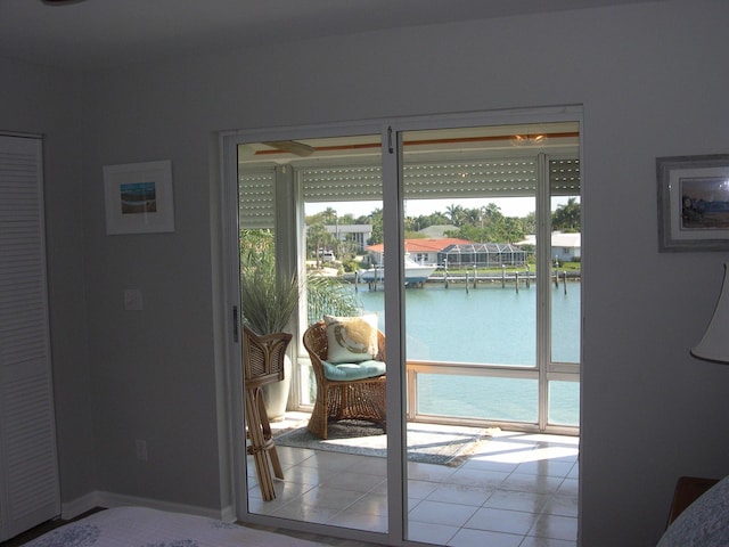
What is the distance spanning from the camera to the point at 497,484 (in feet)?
11.7

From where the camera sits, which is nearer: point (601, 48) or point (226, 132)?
point (601, 48)

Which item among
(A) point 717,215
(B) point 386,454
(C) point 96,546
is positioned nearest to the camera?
(C) point 96,546

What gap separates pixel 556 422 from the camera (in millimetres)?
3377

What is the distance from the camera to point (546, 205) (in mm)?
3279

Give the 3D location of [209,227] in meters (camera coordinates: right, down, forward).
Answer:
(-0.81, -0.24, 3.80)

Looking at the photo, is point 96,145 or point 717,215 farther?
point 96,145

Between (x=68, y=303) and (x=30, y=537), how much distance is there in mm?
1225

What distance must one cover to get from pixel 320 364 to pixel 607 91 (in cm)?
185

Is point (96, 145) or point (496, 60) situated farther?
point (96, 145)

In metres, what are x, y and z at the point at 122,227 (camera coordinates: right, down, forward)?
(-1.33, -0.25, 4.03)

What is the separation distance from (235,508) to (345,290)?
137 centimetres

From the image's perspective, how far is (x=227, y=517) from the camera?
3.91 metres

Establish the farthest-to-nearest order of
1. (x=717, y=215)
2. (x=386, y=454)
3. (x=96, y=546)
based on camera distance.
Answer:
(x=386, y=454)
(x=717, y=215)
(x=96, y=546)

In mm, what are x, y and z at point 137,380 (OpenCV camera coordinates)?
(-1264, 593, 4078)

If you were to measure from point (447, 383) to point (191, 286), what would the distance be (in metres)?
1.43

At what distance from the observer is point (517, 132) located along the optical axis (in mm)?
3297

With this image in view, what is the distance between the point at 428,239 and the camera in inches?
136

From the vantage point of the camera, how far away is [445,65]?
3.29 metres

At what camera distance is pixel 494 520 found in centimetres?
351

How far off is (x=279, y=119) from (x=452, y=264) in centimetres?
112

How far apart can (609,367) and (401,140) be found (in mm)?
1395

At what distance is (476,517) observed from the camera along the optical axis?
352 centimetres
